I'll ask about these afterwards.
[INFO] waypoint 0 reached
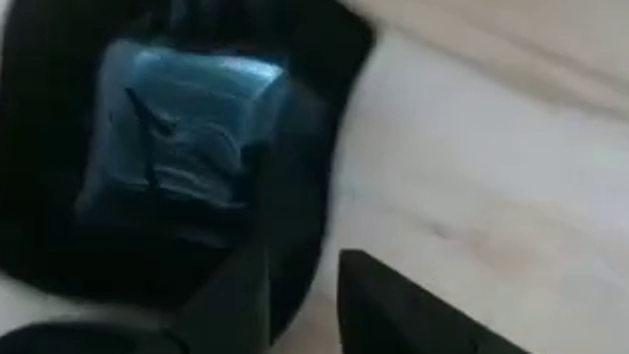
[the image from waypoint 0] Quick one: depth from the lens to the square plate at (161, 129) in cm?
~17.2 cm
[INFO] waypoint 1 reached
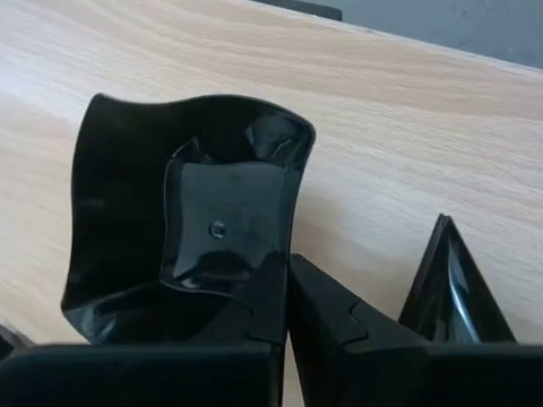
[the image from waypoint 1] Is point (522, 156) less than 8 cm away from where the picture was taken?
No
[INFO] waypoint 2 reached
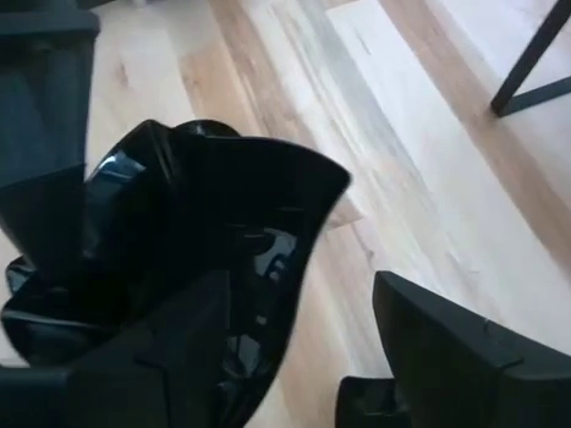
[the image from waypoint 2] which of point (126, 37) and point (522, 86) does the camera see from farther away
Point (126, 37)
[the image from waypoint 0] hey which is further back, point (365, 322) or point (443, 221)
Point (443, 221)
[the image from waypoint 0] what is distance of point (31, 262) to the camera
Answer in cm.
~16.6 cm
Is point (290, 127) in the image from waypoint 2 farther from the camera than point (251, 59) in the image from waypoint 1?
Yes
